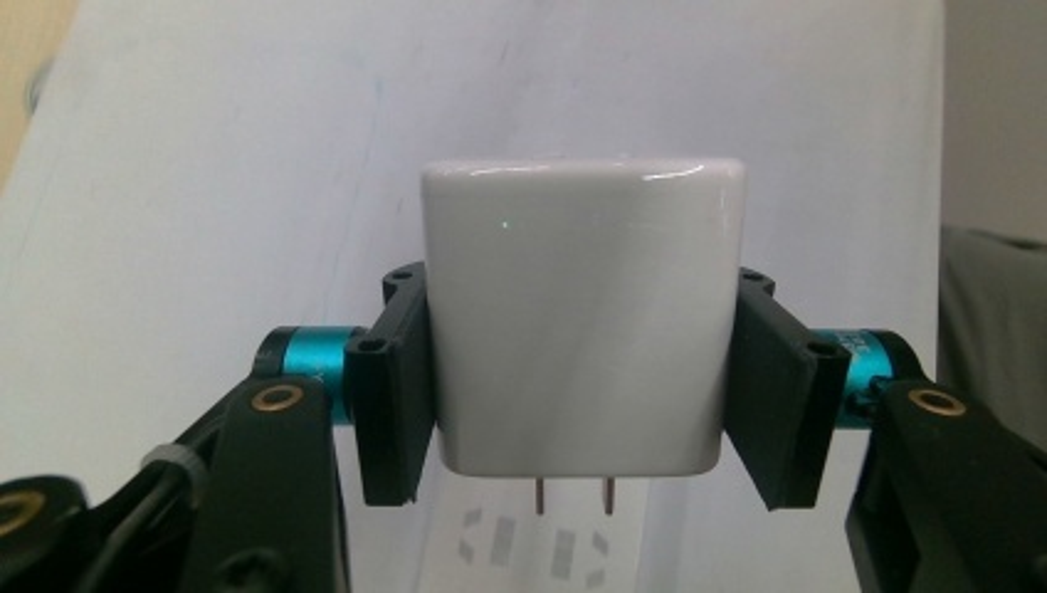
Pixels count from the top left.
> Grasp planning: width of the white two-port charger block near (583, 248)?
2.0 inches.
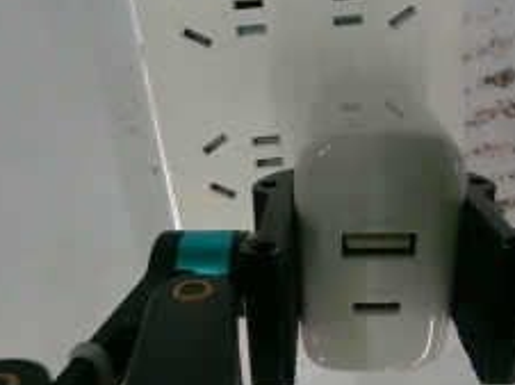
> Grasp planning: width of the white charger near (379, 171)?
1.2 inches.
